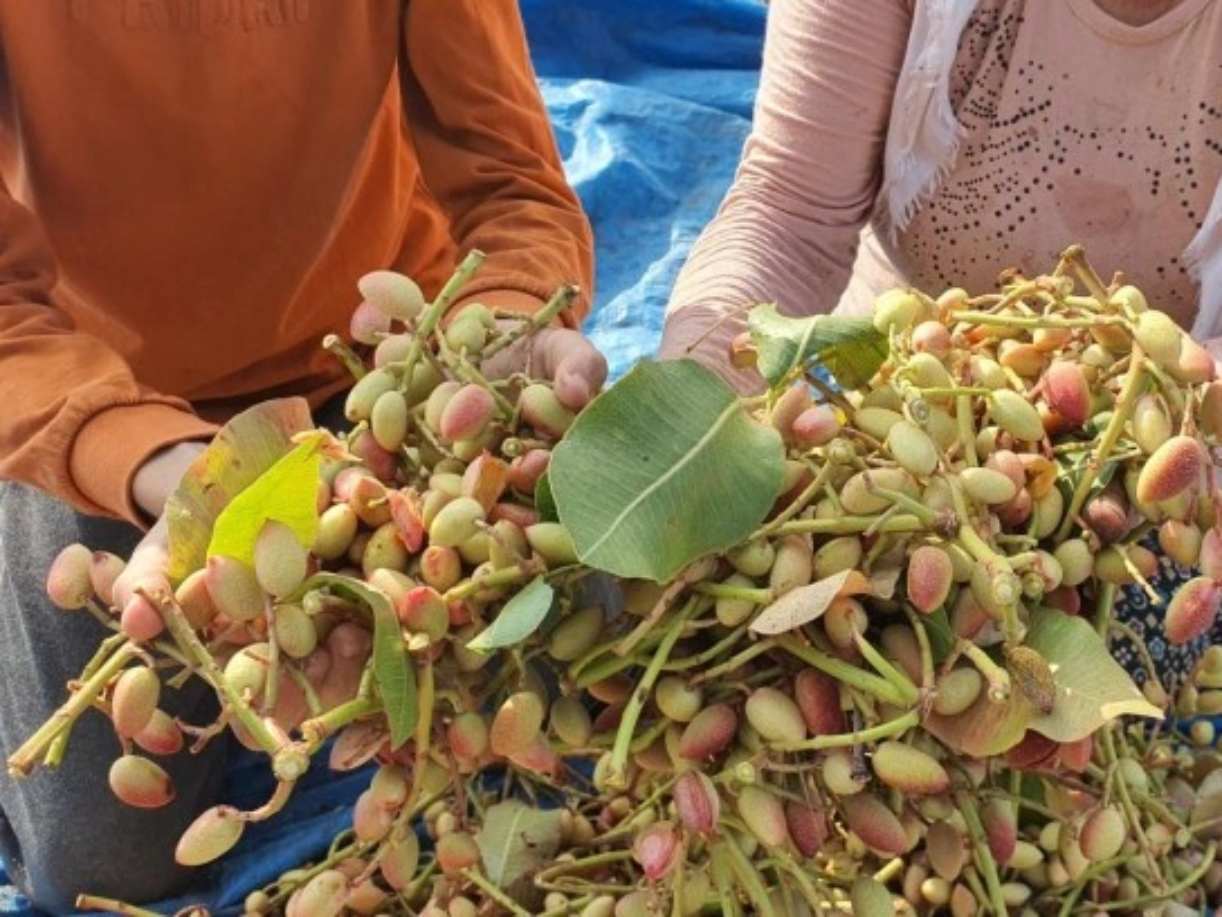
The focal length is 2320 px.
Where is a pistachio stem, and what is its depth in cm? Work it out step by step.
Position in the image: (641, 695)
Edge pixels: (607, 785), (692, 596)
Size in pixels = √((692 - 607)² + (785 - 596)²) = 207 px
True size ≈ 6.9 cm
Distance = focal length × true size / size in pixels = 2320 × 6.9 / 207 = 77.3 cm
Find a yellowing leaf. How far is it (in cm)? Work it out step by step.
Position in the image: (228, 475)
Edge pixels: (169, 574), (288, 398)
Size in pixels = √((288 - 169)² + (574 - 398)²) = 212 px
True size ≈ 7.5 cm
Distance = focal length × true size / size in pixels = 2320 × 7.5 / 212 = 82.1 cm
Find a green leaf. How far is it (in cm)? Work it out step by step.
Position in the image: (663, 473)
Edge pixels: (567, 527), (755, 421)
Size in pixels = √((755 - 567)² + (527 - 421)²) = 216 px
True size ≈ 7.3 cm
Distance = focal length × true size / size in pixels = 2320 × 7.3 / 216 = 78.4 cm
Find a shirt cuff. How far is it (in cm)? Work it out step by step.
Position in the image: (126, 450)
Edge pixels: (75, 486), (185, 412)
Size in pixels = √((185 - 75)² + (486 - 412)²) = 133 px
True size ≈ 6.5 cm
Distance = focal length × true size / size in pixels = 2320 × 6.5 / 133 = 113.4 cm
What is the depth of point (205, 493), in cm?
81.8
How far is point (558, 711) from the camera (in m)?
0.827
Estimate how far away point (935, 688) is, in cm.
78.0
